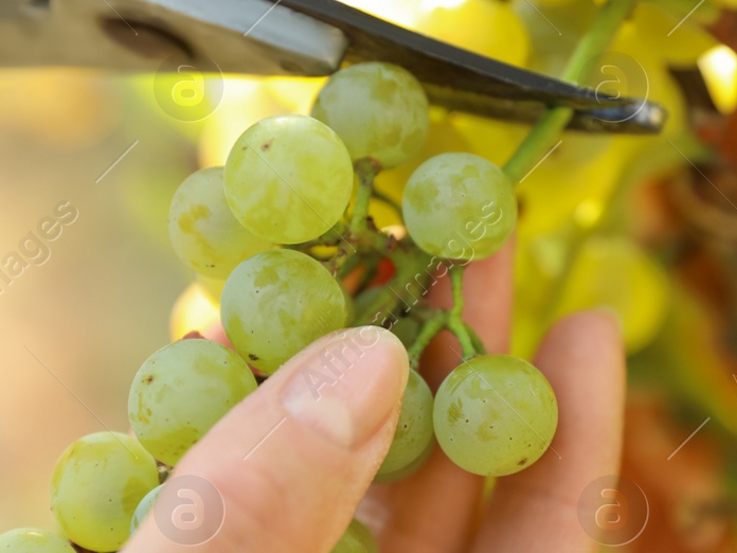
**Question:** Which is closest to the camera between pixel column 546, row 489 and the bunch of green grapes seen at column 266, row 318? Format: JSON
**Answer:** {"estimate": "bunch of green grapes seen at column 266, row 318"}

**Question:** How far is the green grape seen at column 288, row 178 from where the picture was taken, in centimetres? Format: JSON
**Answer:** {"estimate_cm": 17.1}

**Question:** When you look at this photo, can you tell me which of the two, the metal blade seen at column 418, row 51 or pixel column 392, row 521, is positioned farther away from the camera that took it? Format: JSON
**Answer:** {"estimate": "pixel column 392, row 521"}

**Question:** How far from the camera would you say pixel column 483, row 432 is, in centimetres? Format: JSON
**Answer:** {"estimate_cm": 17.7}

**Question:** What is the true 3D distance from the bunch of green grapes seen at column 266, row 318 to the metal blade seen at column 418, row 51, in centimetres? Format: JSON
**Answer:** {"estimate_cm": 4.2}

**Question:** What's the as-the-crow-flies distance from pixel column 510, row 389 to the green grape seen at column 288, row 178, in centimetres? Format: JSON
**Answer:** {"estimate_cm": 3.8}

